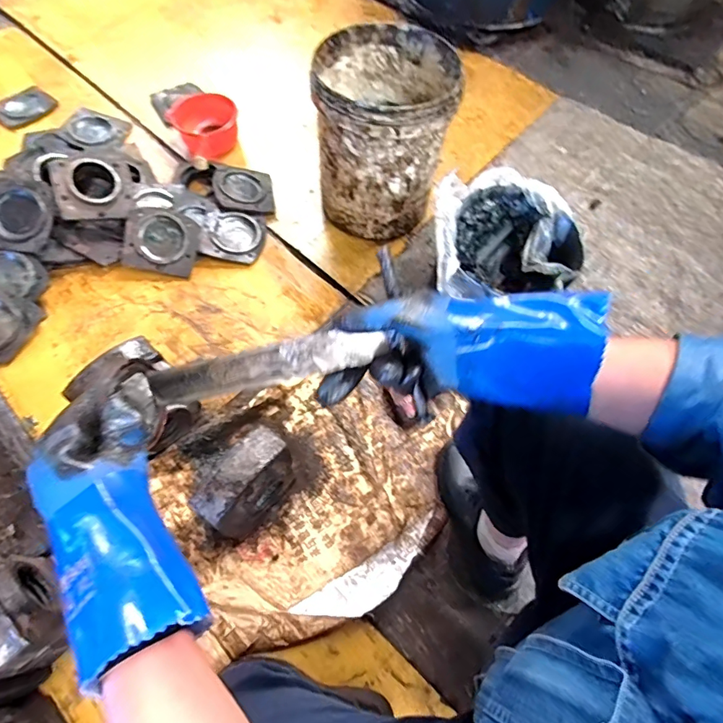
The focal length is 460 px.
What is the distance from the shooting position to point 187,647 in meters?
0.296

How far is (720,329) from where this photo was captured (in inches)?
38.54

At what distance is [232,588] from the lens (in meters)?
0.717

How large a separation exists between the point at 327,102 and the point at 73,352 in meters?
0.684

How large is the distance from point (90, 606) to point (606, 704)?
0.964 ft

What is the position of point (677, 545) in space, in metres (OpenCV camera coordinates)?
(0.183, 0.107, 0.265)

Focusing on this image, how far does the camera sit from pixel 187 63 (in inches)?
53.24

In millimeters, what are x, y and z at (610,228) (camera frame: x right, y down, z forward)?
(563, -300, 1035)

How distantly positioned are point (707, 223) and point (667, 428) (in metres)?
0.959

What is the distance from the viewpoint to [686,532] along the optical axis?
10.55 inches

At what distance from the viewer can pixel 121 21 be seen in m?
1.438

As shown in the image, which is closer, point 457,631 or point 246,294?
point 457,631

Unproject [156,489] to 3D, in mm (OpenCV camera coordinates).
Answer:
(-343, 216, 768)

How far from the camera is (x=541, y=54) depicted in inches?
48.96

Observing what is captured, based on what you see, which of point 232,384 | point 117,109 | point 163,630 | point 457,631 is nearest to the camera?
point 163,630

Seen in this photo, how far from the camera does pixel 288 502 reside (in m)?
0.802

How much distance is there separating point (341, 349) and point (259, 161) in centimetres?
97.9

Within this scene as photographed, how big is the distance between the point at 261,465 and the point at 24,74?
54.35 inches

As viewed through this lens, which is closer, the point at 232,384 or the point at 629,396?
the point at 629,396

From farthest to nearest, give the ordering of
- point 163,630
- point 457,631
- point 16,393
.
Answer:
point 16,393 → point 457,631 → point 163,630

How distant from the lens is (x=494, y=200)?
2.924ft

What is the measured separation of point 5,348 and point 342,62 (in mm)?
868

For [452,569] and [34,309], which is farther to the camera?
[34,309]
